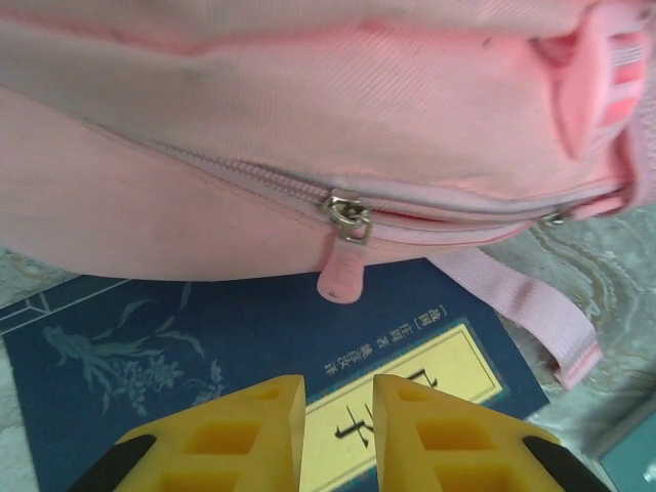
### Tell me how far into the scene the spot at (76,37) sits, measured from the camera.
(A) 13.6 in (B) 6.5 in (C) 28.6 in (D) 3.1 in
D

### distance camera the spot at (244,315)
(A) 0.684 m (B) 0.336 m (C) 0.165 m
C

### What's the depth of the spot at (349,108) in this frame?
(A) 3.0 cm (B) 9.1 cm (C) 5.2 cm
B

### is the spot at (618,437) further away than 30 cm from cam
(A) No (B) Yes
A

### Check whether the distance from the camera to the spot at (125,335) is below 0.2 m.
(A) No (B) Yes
B

